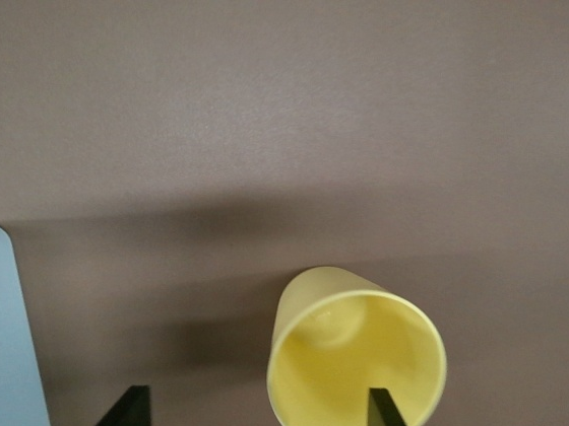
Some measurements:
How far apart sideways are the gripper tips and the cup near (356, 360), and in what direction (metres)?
Right 0.052 m.
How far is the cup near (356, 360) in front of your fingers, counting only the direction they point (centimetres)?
Around 6.8 cm.
